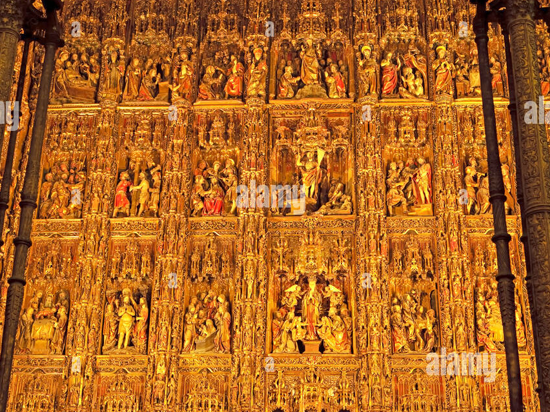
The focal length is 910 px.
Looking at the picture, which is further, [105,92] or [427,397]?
[105,92]

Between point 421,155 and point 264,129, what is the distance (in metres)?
2.52

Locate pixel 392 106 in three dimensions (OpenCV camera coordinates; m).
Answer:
(1.89, -1.61, 14.71)

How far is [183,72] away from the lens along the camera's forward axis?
1512 cm

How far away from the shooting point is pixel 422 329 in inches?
512

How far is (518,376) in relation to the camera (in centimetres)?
596

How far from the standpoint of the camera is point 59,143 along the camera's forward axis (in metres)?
14.6

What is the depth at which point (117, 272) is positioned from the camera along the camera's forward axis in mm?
13648

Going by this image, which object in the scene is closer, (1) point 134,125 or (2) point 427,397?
(2) point 427,397

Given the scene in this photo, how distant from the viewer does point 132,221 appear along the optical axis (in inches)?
550

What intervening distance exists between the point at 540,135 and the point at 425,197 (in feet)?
25.5

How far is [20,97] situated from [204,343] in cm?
693

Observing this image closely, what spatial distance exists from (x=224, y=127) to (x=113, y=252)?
273 cm

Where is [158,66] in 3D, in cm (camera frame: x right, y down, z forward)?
(-195, -234, 1525)

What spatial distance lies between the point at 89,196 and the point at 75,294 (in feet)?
5.31

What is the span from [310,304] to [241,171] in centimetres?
246

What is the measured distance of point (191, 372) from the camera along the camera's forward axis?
1292 cm

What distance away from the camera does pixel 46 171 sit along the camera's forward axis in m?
14.5

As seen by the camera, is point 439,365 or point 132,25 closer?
point 439,365

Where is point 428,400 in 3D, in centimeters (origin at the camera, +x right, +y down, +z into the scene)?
(213, 269, 1254)

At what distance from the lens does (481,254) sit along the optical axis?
13572 mm
